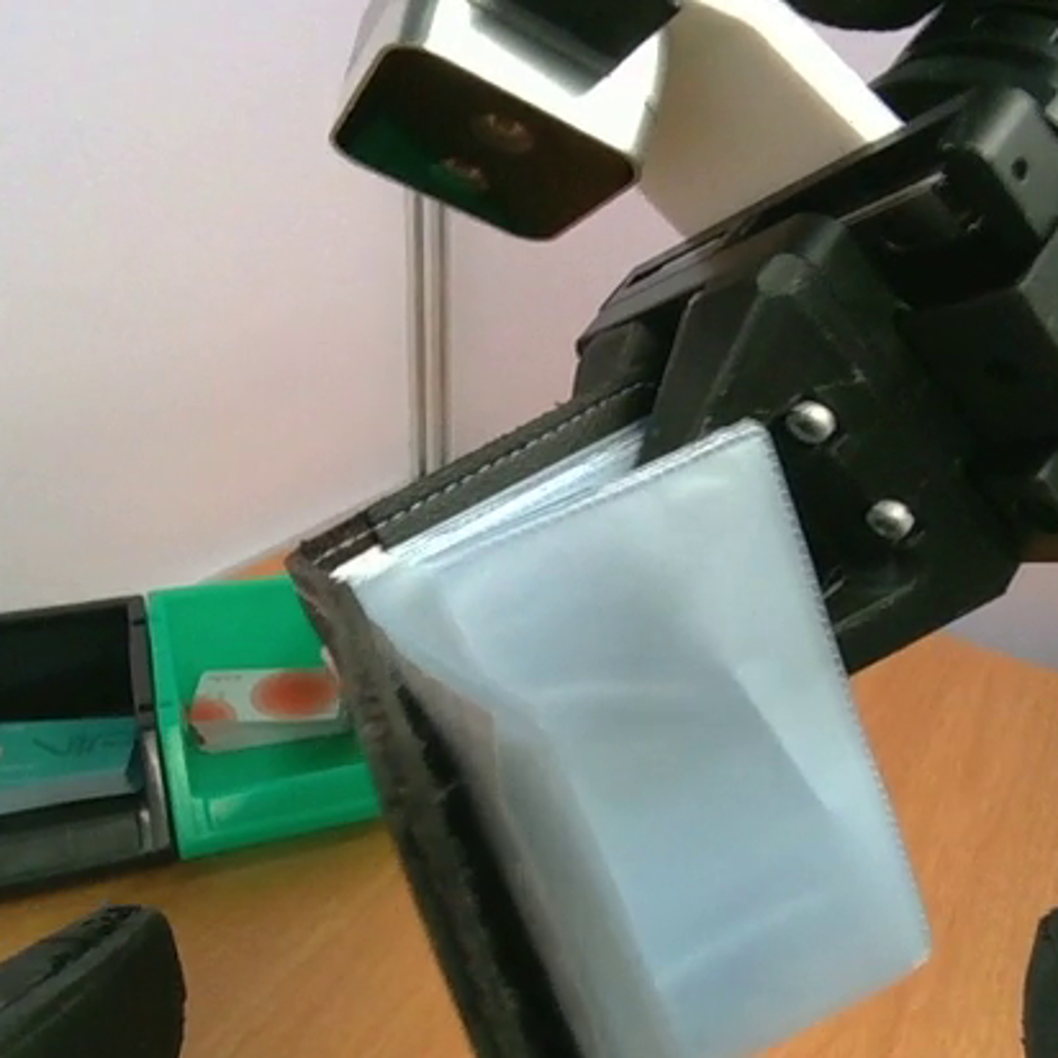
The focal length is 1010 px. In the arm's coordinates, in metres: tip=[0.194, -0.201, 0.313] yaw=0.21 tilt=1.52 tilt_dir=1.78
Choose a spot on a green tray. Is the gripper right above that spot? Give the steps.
Green tray: at (247, 797)
Where the gripper would land: below the picture
Offset right in the picture ≈ -0.167 m
Offset up in the picture ≈ 0.327 m
Picture right, in the arm's axes = (cos(yaw), sin(yaw)) = (cos(0.21), sin(0.21)) = (0.978, 0.208)
Picture up, in the arm's axes = (-sin(yaw), cos(yaw)) = (-0.208, 0.978)
Move = offset right × picture right + offset up × picture up = -0.167 × (0.978, 0.208) + 0.327 × (-0.208, 0.978) = (-0.231, 0.285) m
New position = tip + move = (0.194, -0.201) + (-0.231, 0.285) = (-0.037, 0.084) m
Distance to move = √((-0.231)² + 0.285²) = 0.367 m
Lined up (within 0.02 m)? 0.367 ≥ 0.02, so no
